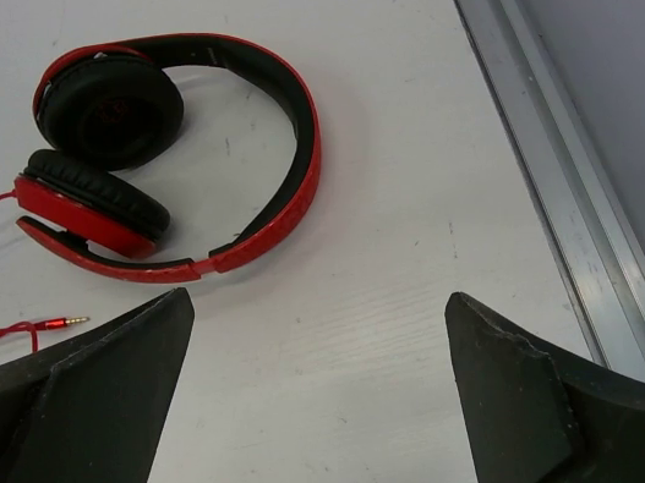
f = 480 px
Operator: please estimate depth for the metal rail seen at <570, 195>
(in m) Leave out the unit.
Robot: 0.301
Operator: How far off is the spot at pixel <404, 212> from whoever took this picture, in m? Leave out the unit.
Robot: 0.310
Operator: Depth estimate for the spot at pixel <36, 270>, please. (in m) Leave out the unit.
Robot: 0.353
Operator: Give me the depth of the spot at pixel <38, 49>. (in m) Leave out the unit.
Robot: 0.422
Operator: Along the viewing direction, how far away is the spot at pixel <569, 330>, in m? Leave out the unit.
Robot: 0.267
